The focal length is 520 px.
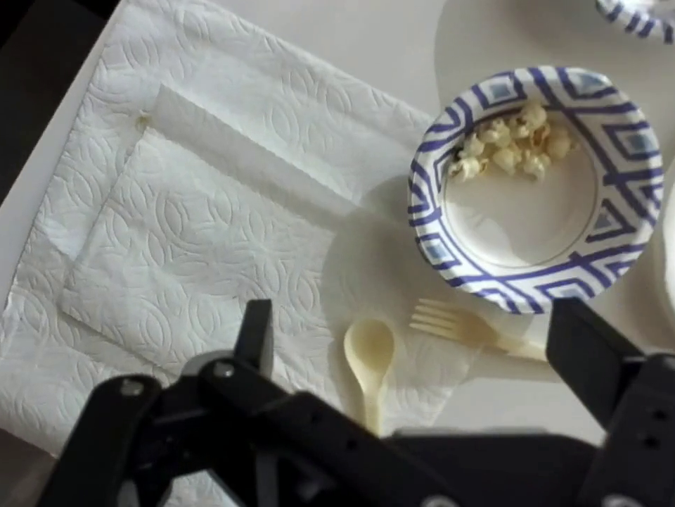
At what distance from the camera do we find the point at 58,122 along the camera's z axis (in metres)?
0.351

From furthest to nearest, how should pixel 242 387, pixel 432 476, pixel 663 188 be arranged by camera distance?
pixel 663 188, pixel 242 387, pixel 432 476

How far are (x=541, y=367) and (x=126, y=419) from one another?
0.331 metres

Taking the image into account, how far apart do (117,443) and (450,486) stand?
0.188ft

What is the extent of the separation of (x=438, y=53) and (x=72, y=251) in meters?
0.287

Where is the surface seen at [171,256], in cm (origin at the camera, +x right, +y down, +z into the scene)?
(-11.8, 0.2, 36.2)

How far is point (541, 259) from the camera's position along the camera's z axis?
351mm

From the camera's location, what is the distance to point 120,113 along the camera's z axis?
0.348m

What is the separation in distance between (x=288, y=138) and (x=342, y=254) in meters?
0.087

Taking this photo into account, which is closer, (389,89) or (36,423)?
(389,89)

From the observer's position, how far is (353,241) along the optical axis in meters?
0.357

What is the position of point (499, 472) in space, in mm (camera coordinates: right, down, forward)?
(27, 37, 88)

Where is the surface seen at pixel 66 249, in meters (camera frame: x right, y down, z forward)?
(-0.195, -0.003, 0.362)

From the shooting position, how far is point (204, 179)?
352mm

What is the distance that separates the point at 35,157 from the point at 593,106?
36.9cm

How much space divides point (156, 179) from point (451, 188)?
0.202 m

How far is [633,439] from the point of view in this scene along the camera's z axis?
87mm

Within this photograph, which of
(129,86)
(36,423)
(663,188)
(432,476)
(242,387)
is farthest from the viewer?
(36,423)

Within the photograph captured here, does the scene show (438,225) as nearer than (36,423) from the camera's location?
Yes

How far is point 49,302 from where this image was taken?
0.369 meters

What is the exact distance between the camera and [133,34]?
0.339 metres

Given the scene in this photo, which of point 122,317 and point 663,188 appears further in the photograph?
point 122,317

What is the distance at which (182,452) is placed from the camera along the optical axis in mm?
112
